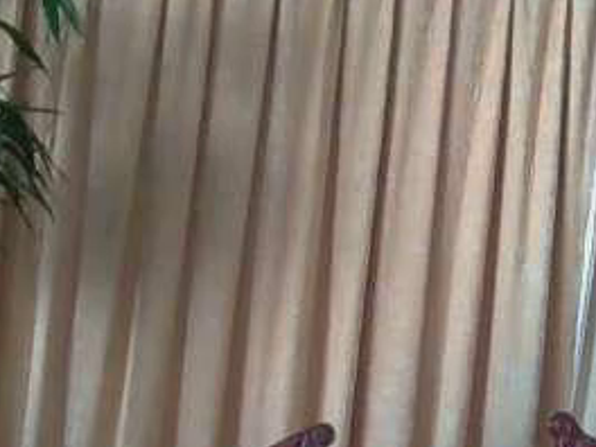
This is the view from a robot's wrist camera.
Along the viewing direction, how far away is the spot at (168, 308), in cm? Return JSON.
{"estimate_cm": 261}

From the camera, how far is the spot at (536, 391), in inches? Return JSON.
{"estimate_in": 97}

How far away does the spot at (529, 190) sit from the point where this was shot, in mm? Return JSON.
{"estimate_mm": 2577}

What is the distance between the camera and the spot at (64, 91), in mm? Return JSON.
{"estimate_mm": 2717}

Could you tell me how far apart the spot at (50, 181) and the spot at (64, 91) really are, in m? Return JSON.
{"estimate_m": 0.26}

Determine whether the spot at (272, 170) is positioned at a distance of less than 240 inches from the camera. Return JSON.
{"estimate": true}

